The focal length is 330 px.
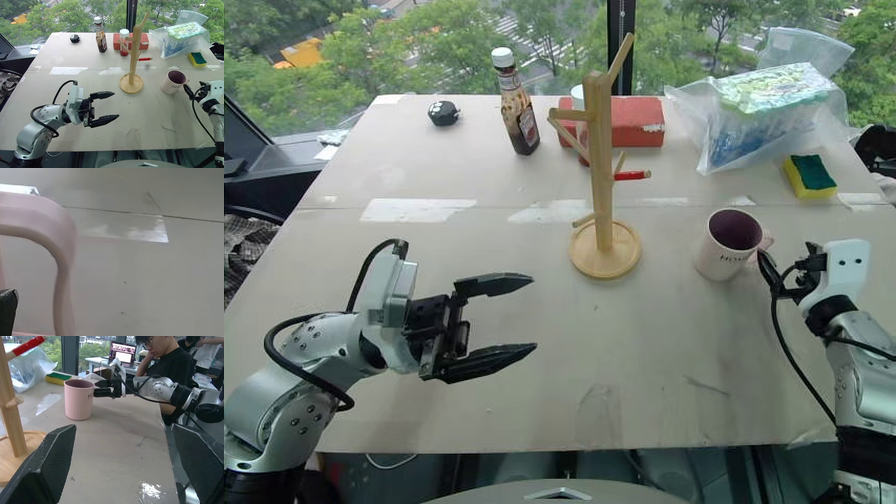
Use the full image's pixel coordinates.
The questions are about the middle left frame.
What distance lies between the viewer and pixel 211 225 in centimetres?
22.7

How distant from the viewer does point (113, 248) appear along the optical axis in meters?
0.20

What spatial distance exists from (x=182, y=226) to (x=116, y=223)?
1.76 inches

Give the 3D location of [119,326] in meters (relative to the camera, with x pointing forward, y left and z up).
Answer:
(0.156, -0.004, -0.036)

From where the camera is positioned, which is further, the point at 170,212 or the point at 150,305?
the point at 170,212

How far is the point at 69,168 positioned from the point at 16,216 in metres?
0.20

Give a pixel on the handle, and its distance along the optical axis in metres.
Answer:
(64, 263), 0.100 metres

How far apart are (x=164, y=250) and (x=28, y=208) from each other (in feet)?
0.42

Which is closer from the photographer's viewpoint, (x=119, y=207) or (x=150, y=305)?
(x=150, y=305)

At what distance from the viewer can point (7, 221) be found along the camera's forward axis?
3.42 inches

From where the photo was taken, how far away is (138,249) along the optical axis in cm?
20.4

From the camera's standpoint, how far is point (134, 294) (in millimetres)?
173

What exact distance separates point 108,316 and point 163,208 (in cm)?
10.9

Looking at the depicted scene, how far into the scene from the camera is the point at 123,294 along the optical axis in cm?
17.3

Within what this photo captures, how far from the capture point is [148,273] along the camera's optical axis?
18.7cm

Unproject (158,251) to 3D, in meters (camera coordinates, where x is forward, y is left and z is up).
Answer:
(0.203, -0.029, 0.000)

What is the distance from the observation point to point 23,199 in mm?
94

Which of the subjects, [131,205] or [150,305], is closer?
[150,305]
